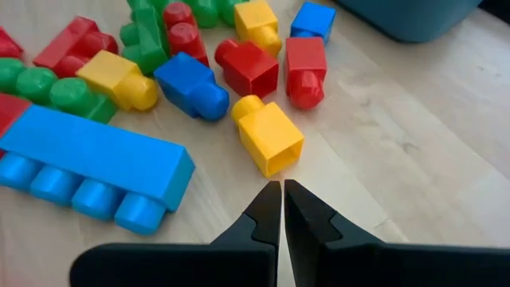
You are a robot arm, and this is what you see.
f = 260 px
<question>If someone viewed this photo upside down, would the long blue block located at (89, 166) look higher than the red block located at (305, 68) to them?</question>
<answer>Yes.</answer>
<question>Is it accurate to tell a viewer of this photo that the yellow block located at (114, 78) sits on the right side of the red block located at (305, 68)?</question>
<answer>No.</answer>
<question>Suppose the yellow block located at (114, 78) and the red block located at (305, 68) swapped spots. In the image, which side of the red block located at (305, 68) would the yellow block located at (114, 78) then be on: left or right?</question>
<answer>Right.</answer>
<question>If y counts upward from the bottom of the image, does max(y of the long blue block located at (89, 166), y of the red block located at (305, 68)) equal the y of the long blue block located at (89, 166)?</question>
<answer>No.</answer>
